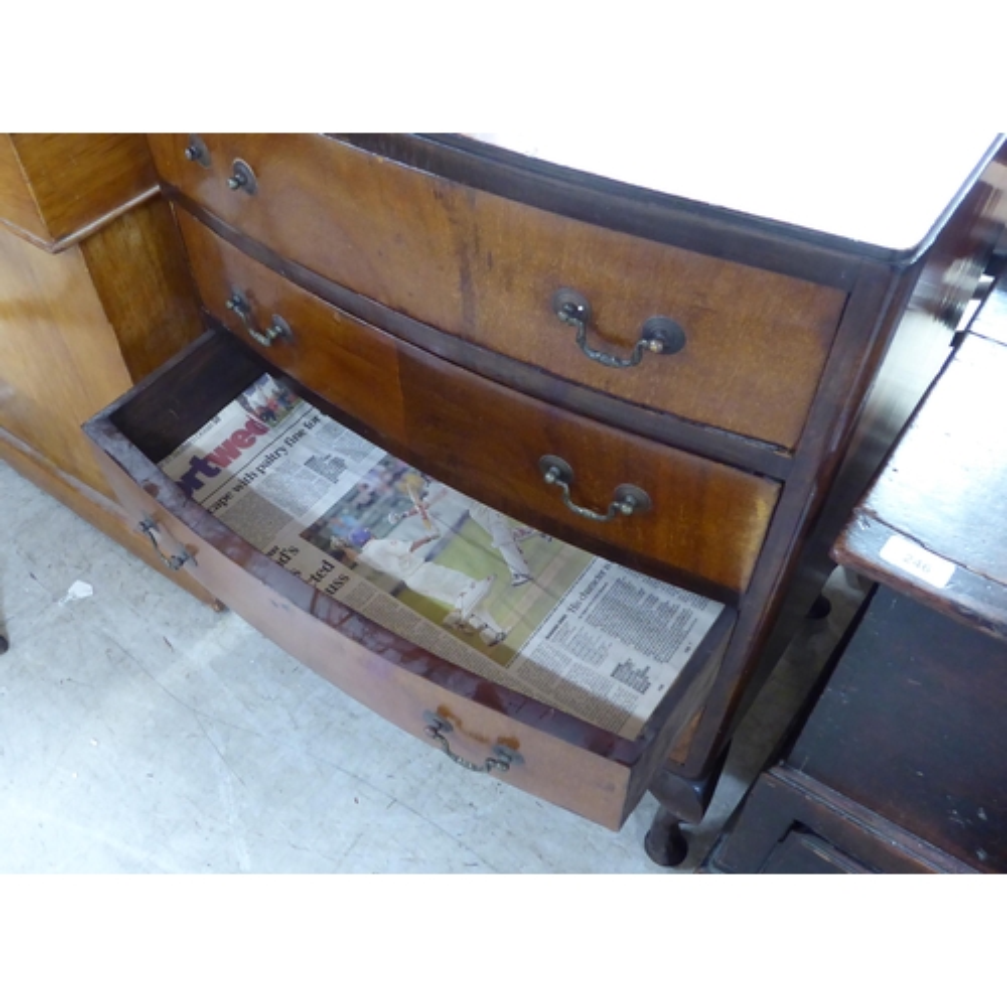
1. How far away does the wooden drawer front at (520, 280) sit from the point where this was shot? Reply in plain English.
The wooden drawer front at (520, 280) lies at roughly 1.30 meters from the camera.
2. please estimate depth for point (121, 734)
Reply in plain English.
The estimated depth of point (121, 734) from the camera is 1.99 meters.
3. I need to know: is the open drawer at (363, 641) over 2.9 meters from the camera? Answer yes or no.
no
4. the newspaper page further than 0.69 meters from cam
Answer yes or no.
yes
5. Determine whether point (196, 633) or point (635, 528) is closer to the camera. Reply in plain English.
For point (196, 633) versus point (635, 528), closer to the camera is point (635, 528).
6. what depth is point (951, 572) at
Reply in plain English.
The z-distance from the camera to point (951, 572) is 1.19 meters.
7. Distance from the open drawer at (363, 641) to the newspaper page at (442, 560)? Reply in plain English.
The 3D distance between the newspaper page at (442, 560) and the open drawer at (363, 641) comes to 0.21 meters.
